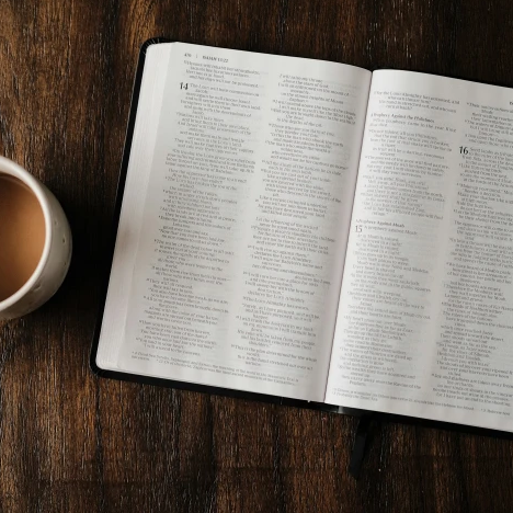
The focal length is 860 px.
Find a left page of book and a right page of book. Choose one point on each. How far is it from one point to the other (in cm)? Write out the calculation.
Left page of book: at (234, 220), depth ≈ 51.9 cm
Right page of book: at (447, 251), depth ≈ 51.5 cm
Difference in the image plane ≈ 12.9 cm
Depth difference = 51.9 - 51.5 = 0.4 cm
Total distance = √(difference in the image plane² + depth difference²) = √(12.9² + 0.4²) = 12.9 cm
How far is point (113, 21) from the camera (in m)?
0.535
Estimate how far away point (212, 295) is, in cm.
51.8
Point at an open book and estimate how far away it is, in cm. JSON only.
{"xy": [348, 236], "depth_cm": 51.9}
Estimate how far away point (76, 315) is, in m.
0.523
